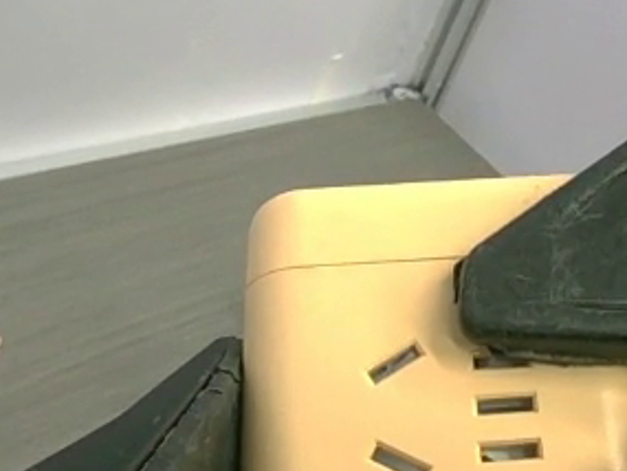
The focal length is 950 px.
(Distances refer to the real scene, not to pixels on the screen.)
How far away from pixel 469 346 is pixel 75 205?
58.4 cm

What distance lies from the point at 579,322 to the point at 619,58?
2.475 feet

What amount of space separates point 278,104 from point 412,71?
17.2 centimetres

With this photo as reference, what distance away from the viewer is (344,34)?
33.28 inches

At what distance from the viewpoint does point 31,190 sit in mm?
679

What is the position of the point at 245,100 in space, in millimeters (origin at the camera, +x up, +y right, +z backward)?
(112, -51, -819)

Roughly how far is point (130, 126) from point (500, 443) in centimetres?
66.2

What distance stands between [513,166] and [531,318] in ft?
2.73

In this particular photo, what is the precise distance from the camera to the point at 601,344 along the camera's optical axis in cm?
11.5

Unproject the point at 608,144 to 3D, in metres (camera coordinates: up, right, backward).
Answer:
(0.084, 0.271, -0.842)

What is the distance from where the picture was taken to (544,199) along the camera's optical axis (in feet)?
0.41

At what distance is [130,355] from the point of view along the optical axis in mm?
597

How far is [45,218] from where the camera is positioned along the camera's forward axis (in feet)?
2.18

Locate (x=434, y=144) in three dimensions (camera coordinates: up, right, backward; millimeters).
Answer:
(84, 115, -881)

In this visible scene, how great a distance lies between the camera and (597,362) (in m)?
0.12

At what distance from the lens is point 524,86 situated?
89.6 cm

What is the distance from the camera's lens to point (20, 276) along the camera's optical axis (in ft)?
2.04

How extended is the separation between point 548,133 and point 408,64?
0.509 ft
